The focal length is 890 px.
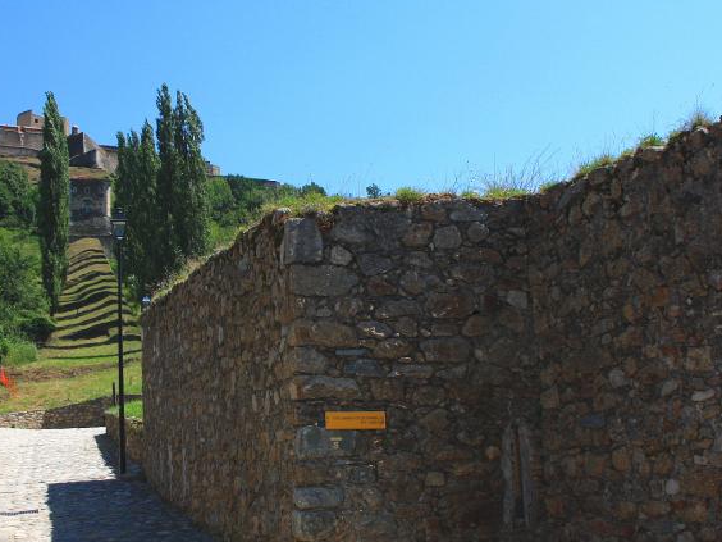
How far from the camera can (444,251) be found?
253 inches

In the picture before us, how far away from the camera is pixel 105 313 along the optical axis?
56047 mm

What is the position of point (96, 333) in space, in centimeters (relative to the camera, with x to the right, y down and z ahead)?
(-1625, 386, 5314)

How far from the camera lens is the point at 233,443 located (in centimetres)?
799

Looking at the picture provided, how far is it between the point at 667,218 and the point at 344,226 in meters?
2.17

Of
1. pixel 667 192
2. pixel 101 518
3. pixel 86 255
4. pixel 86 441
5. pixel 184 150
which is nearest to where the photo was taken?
pixel 667 192

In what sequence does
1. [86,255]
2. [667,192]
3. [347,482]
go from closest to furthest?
[667,192], [347,482], [86,255]

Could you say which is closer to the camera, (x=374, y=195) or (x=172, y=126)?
(x=374, y=195)

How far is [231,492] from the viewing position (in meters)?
8.14

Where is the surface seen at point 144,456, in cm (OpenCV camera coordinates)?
(-361, 309, 1444)

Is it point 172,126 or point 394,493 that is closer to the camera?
point 394,493

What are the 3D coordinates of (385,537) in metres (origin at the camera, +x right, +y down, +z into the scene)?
(0.16, 1.81, 6.04)

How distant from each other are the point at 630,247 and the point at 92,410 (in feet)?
101

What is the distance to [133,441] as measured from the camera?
16.1m

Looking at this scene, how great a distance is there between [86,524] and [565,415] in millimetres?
6612

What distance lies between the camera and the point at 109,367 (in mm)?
44016

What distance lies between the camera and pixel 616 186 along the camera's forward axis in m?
5.52

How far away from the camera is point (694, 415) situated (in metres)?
4.81

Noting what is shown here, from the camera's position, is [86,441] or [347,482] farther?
[86,441]

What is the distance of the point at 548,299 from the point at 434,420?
116cm

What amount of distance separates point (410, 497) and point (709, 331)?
7.82 ft

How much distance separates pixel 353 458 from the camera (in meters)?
6.06

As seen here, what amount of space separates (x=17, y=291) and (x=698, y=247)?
54021 mm
